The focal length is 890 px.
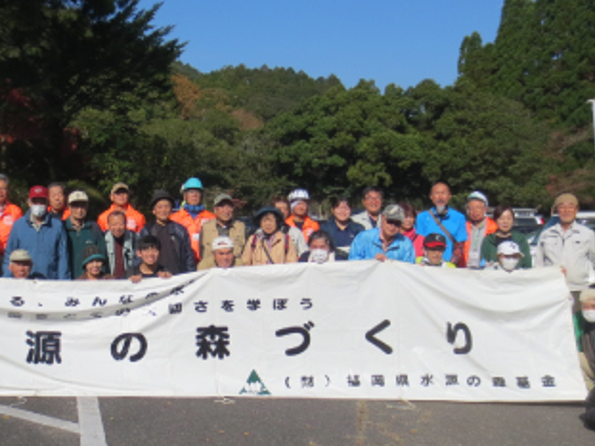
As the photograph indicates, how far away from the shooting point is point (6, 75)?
1861cm

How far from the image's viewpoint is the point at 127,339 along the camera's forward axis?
21.2ft

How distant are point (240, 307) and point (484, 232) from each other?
3.02 metres

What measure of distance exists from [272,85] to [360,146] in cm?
4217

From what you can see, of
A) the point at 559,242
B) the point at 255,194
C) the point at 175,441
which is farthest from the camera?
the point at 255,194

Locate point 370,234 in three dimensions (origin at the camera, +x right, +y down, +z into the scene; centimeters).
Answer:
(60, 10, 758)

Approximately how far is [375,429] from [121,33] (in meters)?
17.2

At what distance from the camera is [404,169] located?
38431mm

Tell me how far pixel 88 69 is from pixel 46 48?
54.4 inches

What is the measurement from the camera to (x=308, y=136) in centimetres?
3914

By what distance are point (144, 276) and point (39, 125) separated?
15.5 metres

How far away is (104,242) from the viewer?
24.8ft

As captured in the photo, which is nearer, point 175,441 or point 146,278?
point 175,441

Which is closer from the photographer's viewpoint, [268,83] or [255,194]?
[255,194]

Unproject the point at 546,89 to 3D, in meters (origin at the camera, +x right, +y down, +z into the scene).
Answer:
(12.38, -6.72, 46.17)

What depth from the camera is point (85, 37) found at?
20395 millimetres

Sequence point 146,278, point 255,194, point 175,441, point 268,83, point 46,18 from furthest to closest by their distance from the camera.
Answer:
point 268,83 > point 255,194 > point 46,18 > point 146,278 > point 175,441

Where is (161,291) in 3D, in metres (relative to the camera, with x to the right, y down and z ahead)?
(-1.01, 0.51, 6.51)

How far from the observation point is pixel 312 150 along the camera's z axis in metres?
38.2

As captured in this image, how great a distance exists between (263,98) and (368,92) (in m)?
25.4

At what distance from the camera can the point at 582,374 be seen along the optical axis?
6849mm

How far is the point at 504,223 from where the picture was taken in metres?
8.37

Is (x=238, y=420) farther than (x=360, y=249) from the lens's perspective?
No
